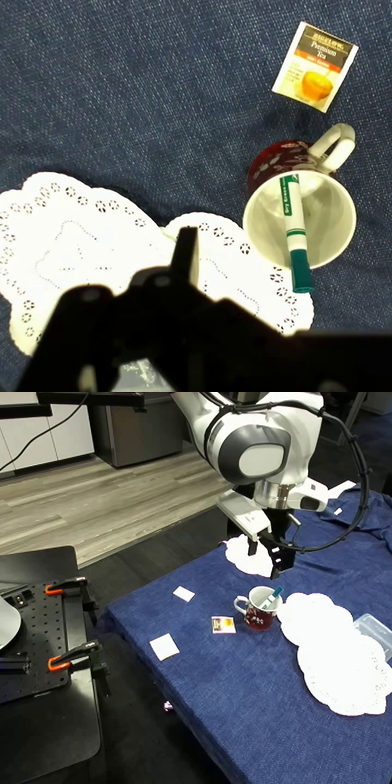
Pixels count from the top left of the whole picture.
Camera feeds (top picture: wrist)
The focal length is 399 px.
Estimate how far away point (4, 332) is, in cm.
51.3
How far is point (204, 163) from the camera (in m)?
0.411
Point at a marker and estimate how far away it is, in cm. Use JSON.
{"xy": [295, 226], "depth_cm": 35.8}
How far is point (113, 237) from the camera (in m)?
0.447
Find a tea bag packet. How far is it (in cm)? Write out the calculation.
Location: (316, 68)
Edges: (286, 55), (343, 80)
Span in pixels = √((343 − 286)² + (80 − 55)²) = 62 px
Actual span ≈ 5.7 cm
Depth = focal length × actual span ÷ span in pixels = 399 × 5.7 ÷ 62 = 36.7 cm
